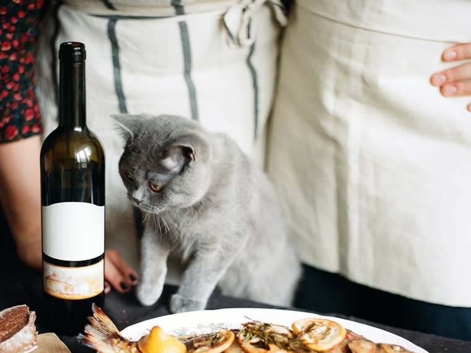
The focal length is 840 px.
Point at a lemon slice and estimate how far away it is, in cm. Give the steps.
Position in the image: (319, 333)
Endpoints: (292, 327), (343, 337)
Apparent span = √((343 - 292)² + (337 - 327)²) = 52 px
Actual span ≈ 5.3 cm
Depth = focal length · actual span / apparent span = 840 · 5.3 / 52 = 85.6 cm
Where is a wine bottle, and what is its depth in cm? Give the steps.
Position in the image: (71, 205)
Endpoints: (71, 334), (74, 42)
Apparent span = √((74 - 71)² + (334 - 42)²) = 292 px
Actual span ≈ 31.8 cm
Depth = focal length · actual span / apparent span = 840 · 31.8 / 292 = 91.5 cm
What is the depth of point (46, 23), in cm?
119.2
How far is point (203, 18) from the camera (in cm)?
112.8
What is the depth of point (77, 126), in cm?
90.2
